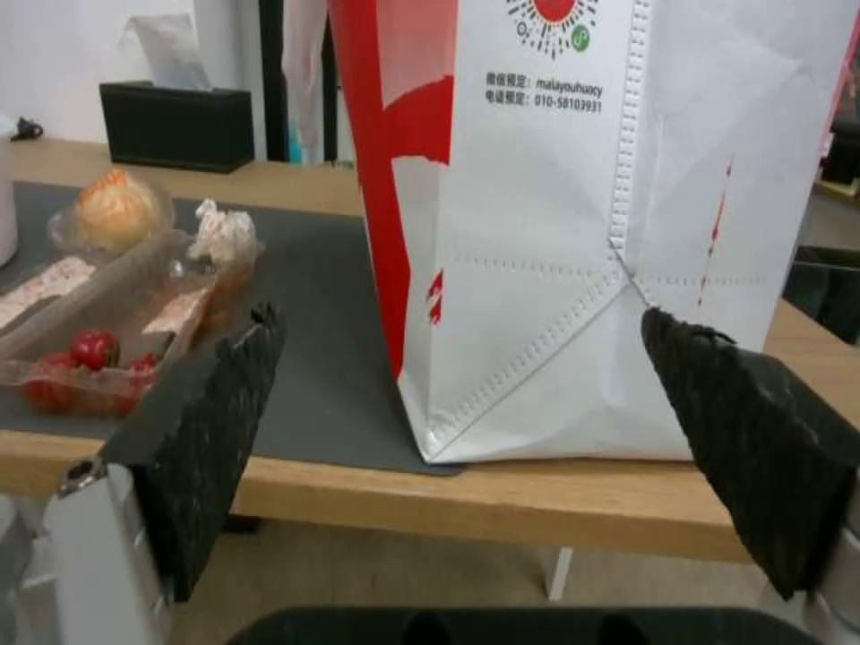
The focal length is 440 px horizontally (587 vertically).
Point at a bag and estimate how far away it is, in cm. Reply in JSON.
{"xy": [578, 164], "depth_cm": 21.9}
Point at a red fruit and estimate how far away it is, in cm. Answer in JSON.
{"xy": [94, 346], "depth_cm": 27.7}
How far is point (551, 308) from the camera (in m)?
0.238
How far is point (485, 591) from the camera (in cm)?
109.7
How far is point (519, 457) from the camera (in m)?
0.269
